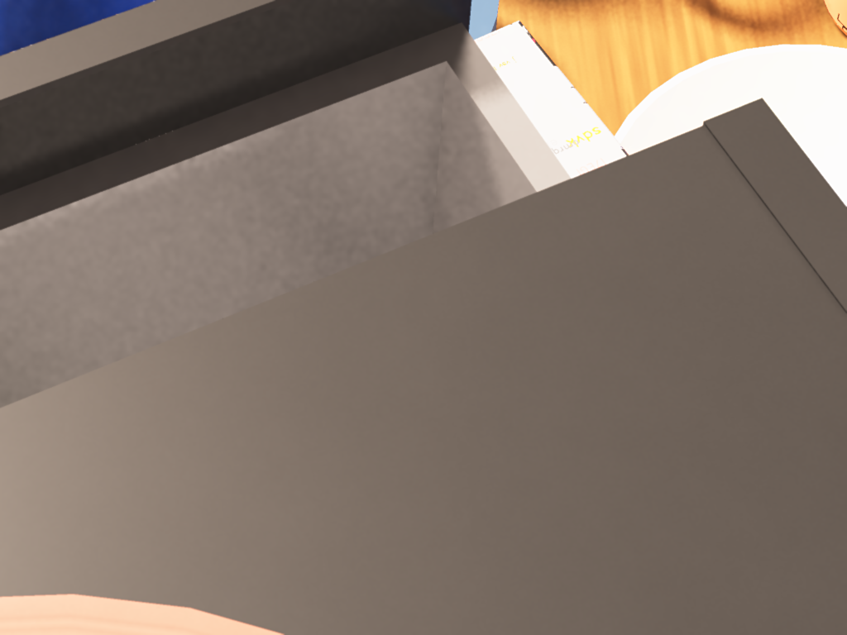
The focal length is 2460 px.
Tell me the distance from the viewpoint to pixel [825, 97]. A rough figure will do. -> 34 inches
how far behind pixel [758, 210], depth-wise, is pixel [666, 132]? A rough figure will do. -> 16 inches
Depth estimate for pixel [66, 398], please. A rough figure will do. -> 16 inches
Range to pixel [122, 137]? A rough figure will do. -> 19 inches
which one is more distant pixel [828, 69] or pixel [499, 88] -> pixel [828, 69]
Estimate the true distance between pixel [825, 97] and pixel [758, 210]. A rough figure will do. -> 17 inches
